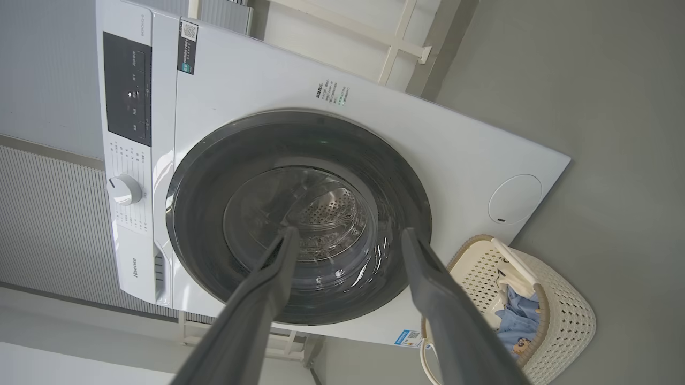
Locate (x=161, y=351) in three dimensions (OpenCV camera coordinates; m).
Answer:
(-0.964, 0.865, 1.399)

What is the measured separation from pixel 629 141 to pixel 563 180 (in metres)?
0.113

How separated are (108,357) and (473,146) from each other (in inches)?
69.21

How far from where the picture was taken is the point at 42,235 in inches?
55.24

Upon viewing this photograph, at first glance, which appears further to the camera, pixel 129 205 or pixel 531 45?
pixel 531 45

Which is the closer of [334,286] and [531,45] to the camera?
[334,286]

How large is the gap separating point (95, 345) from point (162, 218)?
57.08 inches

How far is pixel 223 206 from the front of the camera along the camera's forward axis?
17.95 inches

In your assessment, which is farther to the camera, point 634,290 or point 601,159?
point 601,159

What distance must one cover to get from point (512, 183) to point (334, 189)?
0.320 metres

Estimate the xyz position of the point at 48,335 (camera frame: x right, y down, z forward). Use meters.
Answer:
(-1.513, 0.749, 1.285)

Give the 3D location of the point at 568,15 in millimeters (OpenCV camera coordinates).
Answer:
(505, -389, 555)

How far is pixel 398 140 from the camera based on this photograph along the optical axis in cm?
42.0

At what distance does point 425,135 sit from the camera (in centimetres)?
41.8

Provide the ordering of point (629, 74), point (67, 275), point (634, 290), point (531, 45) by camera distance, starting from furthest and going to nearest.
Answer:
point (67, 275)
point (531, 45)
point (629, 74)
point (634, 290)

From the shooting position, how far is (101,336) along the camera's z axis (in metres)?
1.398

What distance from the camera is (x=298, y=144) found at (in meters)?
0.384

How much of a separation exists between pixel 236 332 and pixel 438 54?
3.906 feet

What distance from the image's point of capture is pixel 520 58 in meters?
0.677

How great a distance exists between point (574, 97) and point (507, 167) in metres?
0.223

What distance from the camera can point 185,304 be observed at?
1.813 feet

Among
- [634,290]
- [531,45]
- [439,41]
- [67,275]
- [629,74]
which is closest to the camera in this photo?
[634,290]

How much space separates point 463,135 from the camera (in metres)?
0.422
